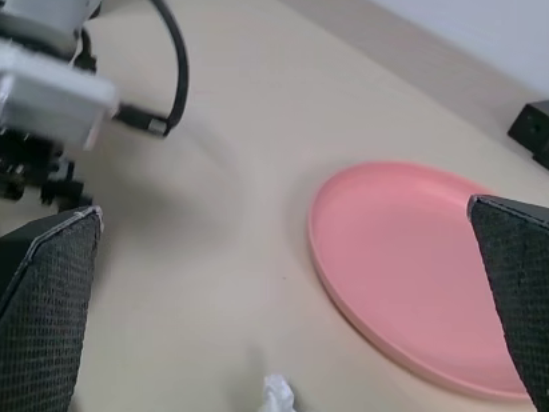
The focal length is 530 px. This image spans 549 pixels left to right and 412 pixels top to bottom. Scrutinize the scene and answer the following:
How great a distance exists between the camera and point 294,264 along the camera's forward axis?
33.1 cm

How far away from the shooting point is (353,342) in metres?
0.30

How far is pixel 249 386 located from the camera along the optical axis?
0.26 metres

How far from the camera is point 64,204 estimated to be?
260mm

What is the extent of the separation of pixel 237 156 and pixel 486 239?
0.32 meters

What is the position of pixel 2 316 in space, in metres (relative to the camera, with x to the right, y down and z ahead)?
(-0.032, 0.013, 0.061)

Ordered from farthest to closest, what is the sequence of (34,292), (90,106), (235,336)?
1. (235,336)
2. (90,106)
3. (34,292)

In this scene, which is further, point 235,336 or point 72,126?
point 235,336

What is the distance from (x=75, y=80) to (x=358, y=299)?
0.668 ft

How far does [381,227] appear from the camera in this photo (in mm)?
379

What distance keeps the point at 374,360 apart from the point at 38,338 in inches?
9.74

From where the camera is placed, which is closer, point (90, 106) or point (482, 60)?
point (90, 106)

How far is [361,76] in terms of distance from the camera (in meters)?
0.59

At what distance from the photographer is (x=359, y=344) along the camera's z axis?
0.30m

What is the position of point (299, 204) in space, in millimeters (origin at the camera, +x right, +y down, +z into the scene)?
(18, -1, 380)

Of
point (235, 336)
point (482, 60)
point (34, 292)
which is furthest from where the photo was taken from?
point (482, 60)

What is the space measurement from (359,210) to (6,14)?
0.842 ft

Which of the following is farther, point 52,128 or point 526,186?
point 526,186

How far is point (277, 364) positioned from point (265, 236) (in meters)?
0.09

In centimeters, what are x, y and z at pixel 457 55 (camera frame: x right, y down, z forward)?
(24.7, -20.5, 73.1)

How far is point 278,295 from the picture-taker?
309 mm

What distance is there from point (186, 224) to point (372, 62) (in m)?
0.39

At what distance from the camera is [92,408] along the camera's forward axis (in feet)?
0.75
